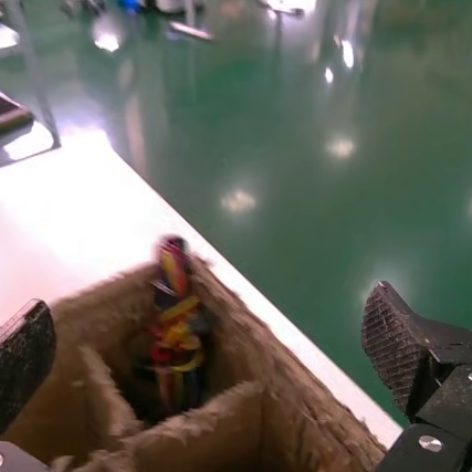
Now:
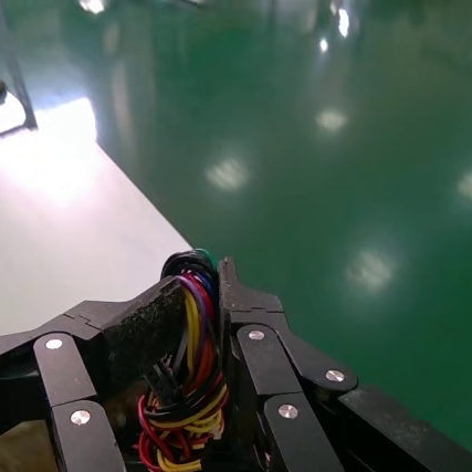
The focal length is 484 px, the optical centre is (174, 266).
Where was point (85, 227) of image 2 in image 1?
[110, 223]
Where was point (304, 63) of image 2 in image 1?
[310, 91]
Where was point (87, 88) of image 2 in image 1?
[103, 119]
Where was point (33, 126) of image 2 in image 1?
[61, 148]
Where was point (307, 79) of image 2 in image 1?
[312, 105]
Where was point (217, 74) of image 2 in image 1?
[226, 103]
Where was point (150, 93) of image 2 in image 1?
[164, 122]
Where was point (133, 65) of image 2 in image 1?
[148, 97]
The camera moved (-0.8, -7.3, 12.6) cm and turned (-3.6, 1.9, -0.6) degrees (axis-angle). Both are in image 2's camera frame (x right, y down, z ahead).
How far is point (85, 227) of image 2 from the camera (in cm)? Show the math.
Same point in image 1: (110, 223)
Lens distortion: small
With the camera's turn undone = (110, 223) rotated by (3.6, -1.9, 0.6) degrees = (94, 191)
Shift in y = 191 - 227 = -36 px
Pixels from centre = 191 - 266 = -75 px
Depth = (focal length * move down - pixels from centre * move ahead) / shift = (484 * (-7.3) - (-75) * 12.6) / (-36) = (-3533.2 - (-945)) / (-36) = -2588.2 / (-36) = 71.9 cm
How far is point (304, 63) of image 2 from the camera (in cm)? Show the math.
Same point in image 1: (310, 91)
Lens distortion: small
With the camera's turn undone = (310, 91) rotated by (3.6, -1.9, 0.6) degrees = (298, 59)
Shift in x = 298 - 304 = -6 px, too small to triangulate
Estimated depth: about 264.5 cm
